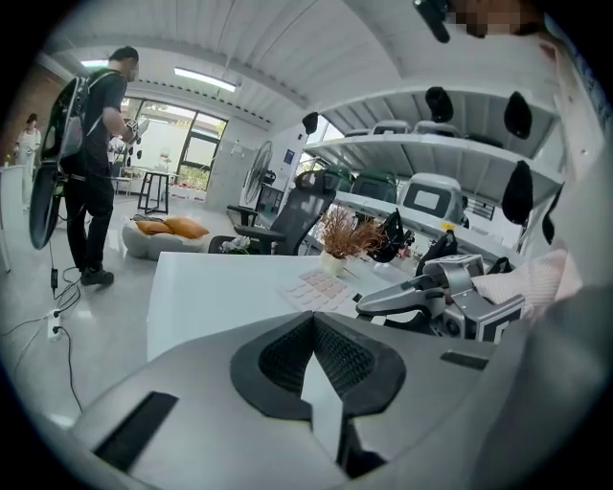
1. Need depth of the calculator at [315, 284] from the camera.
218 millimeters
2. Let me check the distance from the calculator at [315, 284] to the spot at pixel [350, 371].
153 millimeters
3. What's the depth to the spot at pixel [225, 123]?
2899 millimeters
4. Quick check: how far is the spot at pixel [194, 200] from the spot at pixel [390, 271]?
4099 millimeters
